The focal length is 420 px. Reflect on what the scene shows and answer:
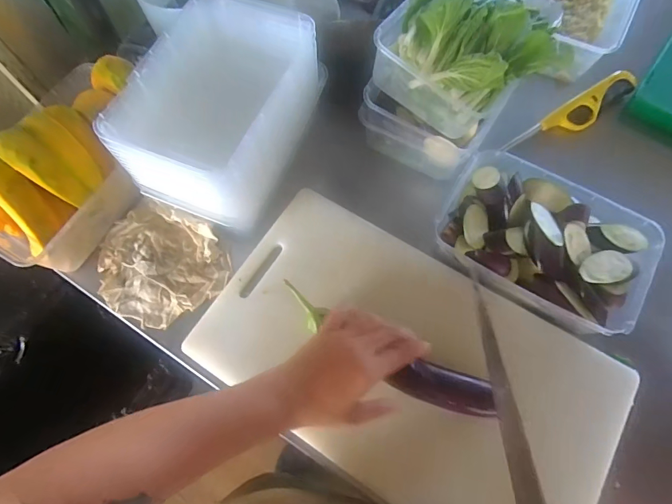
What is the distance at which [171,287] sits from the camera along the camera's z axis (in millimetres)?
496

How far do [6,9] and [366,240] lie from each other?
50.9cm

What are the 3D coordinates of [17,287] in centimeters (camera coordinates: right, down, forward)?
(-58.7, 6.5, 76.0)

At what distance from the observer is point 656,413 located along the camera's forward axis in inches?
20.46

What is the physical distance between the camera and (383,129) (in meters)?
0.526

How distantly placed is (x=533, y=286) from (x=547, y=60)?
0.236 metres

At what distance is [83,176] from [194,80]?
0.537 feet

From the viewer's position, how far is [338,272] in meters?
0.492

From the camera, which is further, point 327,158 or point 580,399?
point 327,158

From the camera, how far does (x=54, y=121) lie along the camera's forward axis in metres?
0.435

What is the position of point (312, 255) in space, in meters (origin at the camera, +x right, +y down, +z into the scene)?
(-0.029, 0.005, 0.503)

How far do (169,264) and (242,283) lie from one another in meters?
0.098

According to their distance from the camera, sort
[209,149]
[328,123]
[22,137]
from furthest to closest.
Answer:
[328,123] → [209,149] → [22,137]

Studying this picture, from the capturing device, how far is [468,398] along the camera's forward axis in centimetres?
40.4

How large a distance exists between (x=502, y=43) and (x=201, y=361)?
0.475 metres

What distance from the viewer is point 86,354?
852 millimetres

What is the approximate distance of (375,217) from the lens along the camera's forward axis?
62.9cm

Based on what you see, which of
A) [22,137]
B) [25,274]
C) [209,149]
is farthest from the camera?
[25,274]

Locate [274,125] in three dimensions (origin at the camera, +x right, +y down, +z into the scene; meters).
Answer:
(-0.064, -0.133, 0.433)

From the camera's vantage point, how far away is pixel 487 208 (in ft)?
1.580

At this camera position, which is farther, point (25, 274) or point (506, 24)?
point (25, 274)

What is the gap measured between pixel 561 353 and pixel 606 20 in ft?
1.720

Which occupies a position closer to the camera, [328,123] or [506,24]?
[506,24]
